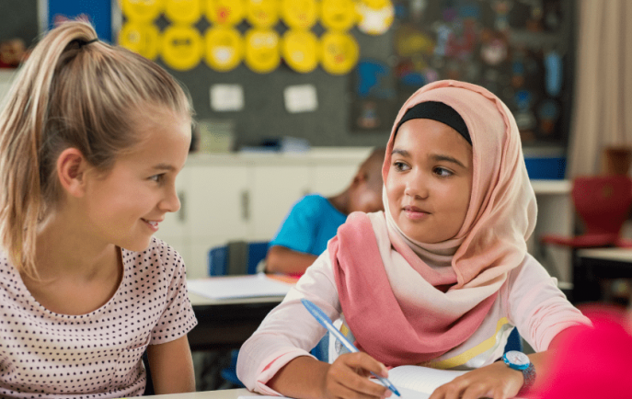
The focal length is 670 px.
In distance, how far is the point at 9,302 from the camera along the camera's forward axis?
95 cm

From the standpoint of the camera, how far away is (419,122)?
3.87ft

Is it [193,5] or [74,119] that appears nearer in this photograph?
[74,119]

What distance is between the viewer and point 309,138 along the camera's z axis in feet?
16.5

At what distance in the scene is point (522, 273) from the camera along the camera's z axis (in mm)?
1184

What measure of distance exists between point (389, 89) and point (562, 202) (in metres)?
1.59

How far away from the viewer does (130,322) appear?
107cm

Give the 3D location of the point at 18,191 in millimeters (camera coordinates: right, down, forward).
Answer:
(-436, -11, 979)

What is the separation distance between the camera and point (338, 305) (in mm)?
1179

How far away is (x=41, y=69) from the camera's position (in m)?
0.97

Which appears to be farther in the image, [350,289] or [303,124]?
[303,124]

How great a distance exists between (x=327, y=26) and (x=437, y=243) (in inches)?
161

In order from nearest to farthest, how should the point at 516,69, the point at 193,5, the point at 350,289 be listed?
the point at 350,289, the point at 193,5, the point at 516,69

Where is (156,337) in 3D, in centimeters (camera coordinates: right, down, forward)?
(-28, 24, 115)

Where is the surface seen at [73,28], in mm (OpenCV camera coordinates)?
(-367, -258, 1012)

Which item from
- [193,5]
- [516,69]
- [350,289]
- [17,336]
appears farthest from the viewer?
[516,69]

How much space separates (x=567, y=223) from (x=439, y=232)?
426cm

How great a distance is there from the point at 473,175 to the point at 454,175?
34mm

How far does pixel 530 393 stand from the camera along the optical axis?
943 mm

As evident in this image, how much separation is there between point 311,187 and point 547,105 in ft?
8.15

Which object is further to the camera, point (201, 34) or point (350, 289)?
point (201, 34)

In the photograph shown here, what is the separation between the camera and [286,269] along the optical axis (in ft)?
7.43

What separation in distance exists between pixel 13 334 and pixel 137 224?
0.76ft
